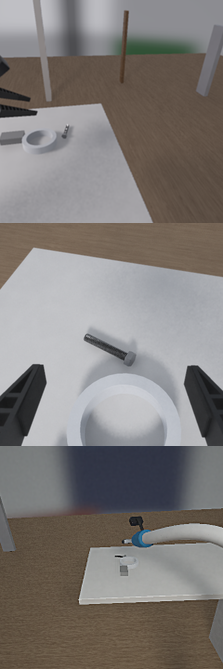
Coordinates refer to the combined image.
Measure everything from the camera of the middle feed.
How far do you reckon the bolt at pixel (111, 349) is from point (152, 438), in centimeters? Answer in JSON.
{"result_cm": 9.9}
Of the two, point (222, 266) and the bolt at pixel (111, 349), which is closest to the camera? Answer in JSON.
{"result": "bolt at pixel (111, 349)"}
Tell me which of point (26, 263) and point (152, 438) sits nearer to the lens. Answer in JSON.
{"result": "point (152, 438)"}
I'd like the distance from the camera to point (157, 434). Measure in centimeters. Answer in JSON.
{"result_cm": 22.8}
